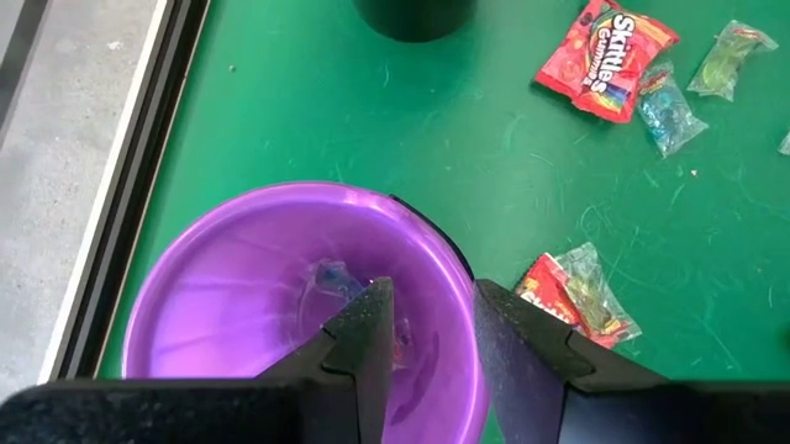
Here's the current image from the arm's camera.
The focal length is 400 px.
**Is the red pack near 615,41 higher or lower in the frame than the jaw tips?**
higher

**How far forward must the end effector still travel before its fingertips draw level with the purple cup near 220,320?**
approximately 0.107 meters

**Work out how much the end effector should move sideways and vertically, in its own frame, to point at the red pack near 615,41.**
0.155 meters to the right and 0.085 meters up

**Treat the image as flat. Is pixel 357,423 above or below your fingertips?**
below

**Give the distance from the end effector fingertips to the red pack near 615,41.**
approximately 0.297 meters

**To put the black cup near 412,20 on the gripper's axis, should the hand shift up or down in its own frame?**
up

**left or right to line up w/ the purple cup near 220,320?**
left

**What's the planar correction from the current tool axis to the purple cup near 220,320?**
0.117 meters to the left and 0.078 meters down

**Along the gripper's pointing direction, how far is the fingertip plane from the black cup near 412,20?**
approximately 0.228 meters

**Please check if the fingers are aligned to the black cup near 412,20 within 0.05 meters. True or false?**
false

